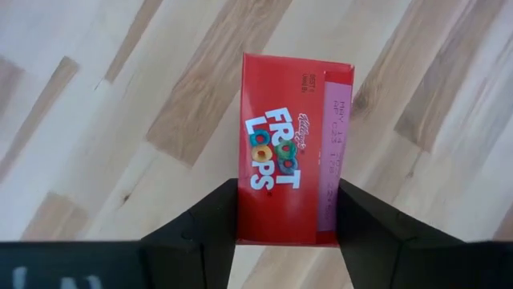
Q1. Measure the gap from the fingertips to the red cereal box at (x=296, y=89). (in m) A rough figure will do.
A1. ~0.04 metres

